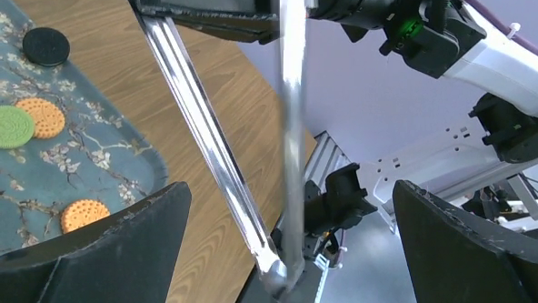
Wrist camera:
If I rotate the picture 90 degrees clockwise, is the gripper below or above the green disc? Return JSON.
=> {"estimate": "below"}
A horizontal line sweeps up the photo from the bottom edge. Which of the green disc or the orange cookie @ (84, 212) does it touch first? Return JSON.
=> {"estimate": "the orange cookie"}
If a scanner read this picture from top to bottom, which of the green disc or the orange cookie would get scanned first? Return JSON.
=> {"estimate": "the green disc"}
